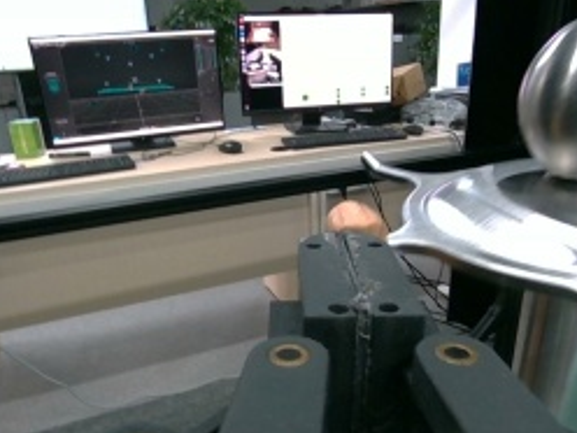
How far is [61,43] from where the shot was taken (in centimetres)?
165.8

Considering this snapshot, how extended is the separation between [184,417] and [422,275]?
1.19 meters

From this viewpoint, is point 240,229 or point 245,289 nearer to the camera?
point 240,229

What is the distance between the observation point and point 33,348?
2.00 m

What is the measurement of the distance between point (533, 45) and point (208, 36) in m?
1.07

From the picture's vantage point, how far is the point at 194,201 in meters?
1.06

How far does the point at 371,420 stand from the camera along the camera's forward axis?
82 mm

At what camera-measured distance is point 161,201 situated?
3.397 ft

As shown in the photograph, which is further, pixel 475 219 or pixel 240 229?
pixel 240 229

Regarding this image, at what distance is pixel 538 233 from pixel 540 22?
4.497 feet

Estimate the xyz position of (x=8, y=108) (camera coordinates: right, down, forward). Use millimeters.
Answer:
(-2466, -949, 4524)

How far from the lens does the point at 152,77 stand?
180.0 cm

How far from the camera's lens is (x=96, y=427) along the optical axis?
155.7cm

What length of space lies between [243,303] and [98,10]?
3.04 meters

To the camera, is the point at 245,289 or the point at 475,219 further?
the point at 245,289

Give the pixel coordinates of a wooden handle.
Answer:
[354, 222]

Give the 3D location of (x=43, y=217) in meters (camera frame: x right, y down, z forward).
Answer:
(-0.458, 0.003, 0.952)

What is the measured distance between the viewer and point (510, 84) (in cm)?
133.8
